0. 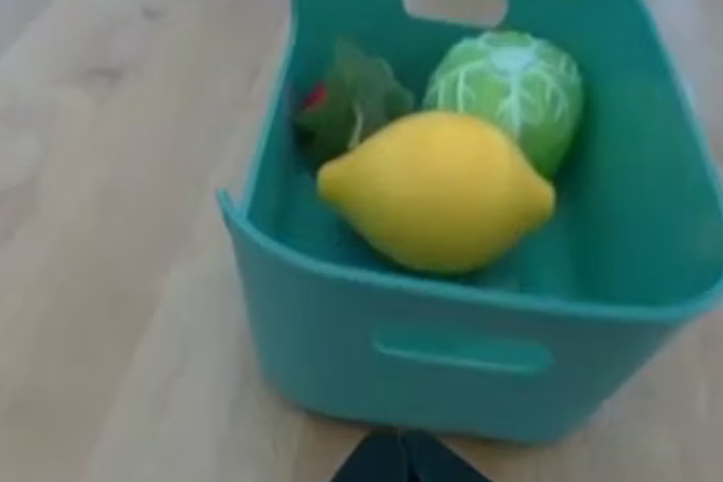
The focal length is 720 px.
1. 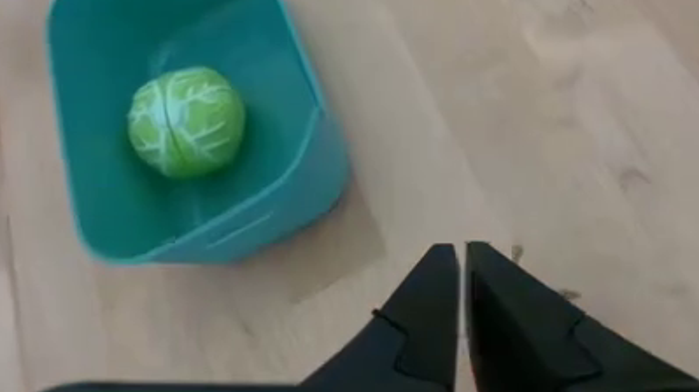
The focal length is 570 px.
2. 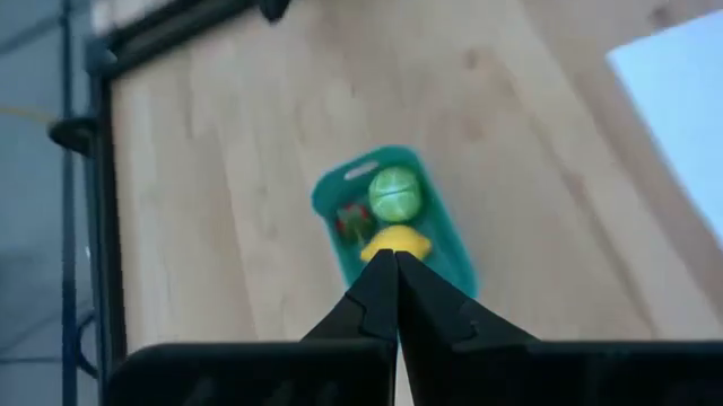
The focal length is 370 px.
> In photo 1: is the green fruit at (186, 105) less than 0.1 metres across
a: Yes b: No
a
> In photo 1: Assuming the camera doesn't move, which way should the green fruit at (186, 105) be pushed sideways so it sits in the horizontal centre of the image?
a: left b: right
b
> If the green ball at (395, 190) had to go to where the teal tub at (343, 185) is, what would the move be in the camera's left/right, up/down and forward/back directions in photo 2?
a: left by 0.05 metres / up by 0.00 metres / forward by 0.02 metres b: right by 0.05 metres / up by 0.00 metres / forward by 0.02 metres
a
